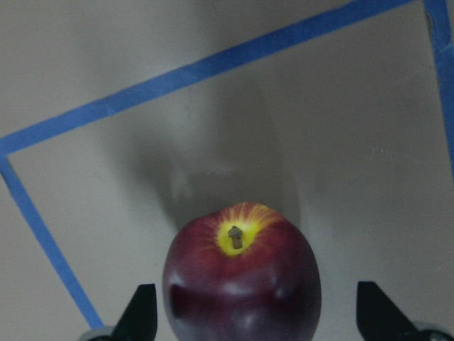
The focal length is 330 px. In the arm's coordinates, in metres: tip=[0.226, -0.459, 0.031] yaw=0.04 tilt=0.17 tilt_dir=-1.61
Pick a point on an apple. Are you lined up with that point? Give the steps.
Apple: at (242, 278)
Going straight down, the gripper lands at: (254, 289)
Gap right in the image ≈ -0.006 m
Gap up in the image ≈ 0.016 m
Image right, in the arm's axes = (cos(yaw), sin(yaw)) = (cos(0.04), sin(0.04)) = (0.999, 0.040)
Image up, in the arm's axes = (-sin(yaw), cos(yaw)) = (-0.040, 0.999)
Move = gap right × image right + gap up × image up = -0.006 × (0.999, 0.040) + 0.016 × (-0.040, 0.999) = (-0.007, 0.016) m
New position = tip + move = (0.226, -0.459) + (-0.007, 0.016) = (0.219, -0.443) m
Distance to move = √((-0.007)² + 0.016²) = 0.017 m
Lined up (within 0.02 m)? 0.017 < 0.02, so yes
